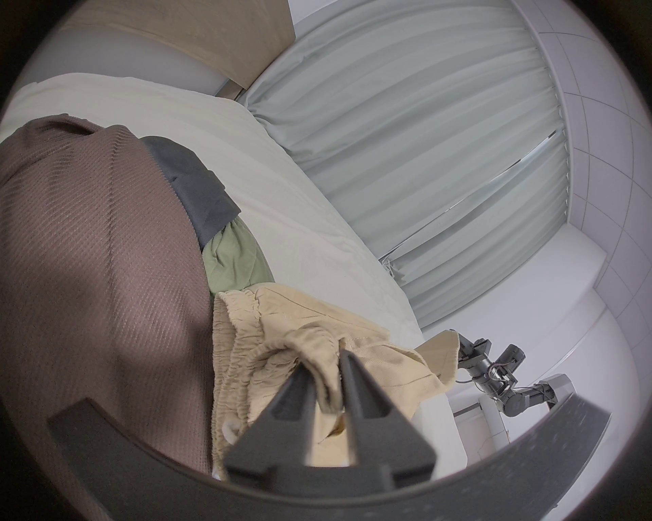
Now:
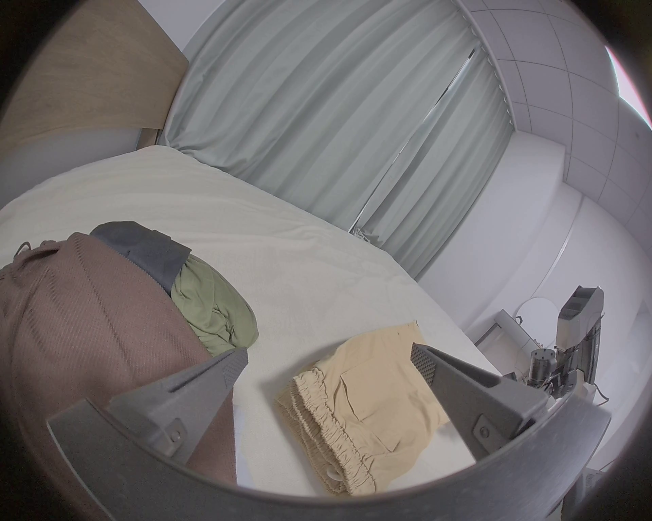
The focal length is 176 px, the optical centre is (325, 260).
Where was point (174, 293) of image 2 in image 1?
[207, 250]
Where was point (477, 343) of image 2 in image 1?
[455, 414]
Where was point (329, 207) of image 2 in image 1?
[370, 229]
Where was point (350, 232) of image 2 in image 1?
[380, 260]
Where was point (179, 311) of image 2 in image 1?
[204, 275]
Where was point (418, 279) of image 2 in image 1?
[424, 330]
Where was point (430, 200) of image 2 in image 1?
[466, 260]
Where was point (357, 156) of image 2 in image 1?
[416, 191]
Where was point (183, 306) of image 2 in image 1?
[211, 271]
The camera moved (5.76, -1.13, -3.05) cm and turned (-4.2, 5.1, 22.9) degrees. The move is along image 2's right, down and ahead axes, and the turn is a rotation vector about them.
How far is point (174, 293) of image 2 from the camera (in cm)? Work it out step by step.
Same point in image 1: (207, 250)
Lens distortion: too large to triangulate
Depth ≈ 15.8 cm
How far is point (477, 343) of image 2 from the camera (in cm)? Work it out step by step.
Same point in image 1: (455, 414)
Lens distortion: too large to triangulate
Depth ≈ 165.4 cm
